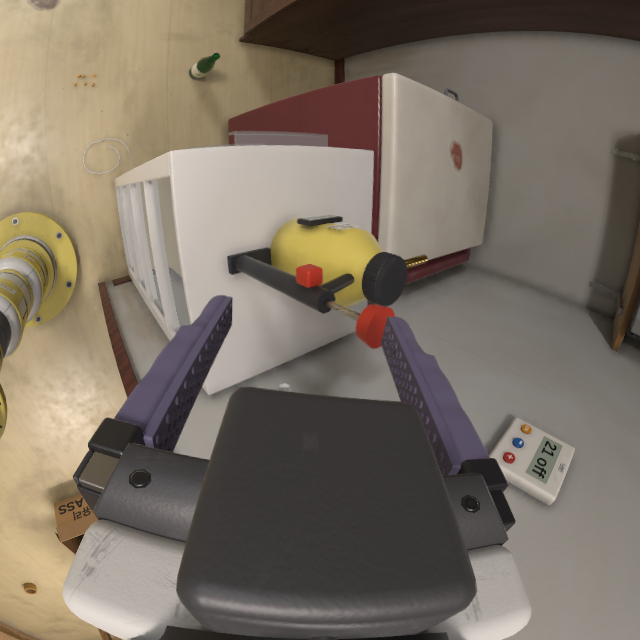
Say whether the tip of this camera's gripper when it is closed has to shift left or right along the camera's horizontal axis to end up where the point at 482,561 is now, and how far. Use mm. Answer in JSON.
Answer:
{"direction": "right", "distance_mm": 35}

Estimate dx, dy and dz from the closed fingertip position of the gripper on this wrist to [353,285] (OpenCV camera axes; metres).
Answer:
(0.048, -0.044, 0.233)

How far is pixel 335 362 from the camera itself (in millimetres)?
621

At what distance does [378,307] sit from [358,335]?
0.031 meters

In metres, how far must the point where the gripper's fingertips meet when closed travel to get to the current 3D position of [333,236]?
0.264

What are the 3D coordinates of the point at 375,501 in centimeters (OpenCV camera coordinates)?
(0.6, 2.1, 3.3)

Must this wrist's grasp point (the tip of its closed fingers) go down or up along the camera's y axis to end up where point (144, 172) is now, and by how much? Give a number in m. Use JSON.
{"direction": "up", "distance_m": 0.271}

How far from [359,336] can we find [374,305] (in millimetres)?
31

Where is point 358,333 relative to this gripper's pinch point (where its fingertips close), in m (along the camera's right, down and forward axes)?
(0.040, 0.012, 0.115)

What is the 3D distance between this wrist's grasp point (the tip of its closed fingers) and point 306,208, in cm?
39.5

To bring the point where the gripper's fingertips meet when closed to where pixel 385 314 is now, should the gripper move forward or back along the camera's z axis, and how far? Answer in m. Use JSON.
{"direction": "forward", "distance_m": 0.113}

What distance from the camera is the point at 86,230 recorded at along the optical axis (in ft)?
3.082

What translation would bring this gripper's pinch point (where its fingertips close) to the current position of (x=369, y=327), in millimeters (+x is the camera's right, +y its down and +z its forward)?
(48, 6, 103)

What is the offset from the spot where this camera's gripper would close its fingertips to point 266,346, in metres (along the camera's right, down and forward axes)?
(-0.089, 0.047, 0.398)

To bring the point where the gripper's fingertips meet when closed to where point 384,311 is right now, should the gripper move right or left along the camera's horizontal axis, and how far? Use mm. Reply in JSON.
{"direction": "right", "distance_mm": 62}

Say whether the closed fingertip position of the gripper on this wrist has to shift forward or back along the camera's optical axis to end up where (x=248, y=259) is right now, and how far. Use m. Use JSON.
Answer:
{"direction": "forward", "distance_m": 0.270}

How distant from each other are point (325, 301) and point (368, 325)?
0.074 m

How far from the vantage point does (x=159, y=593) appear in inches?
1.23

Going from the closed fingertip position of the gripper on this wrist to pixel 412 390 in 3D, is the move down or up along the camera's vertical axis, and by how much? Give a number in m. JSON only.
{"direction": "down", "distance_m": 0.026}

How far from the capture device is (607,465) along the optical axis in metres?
0.328
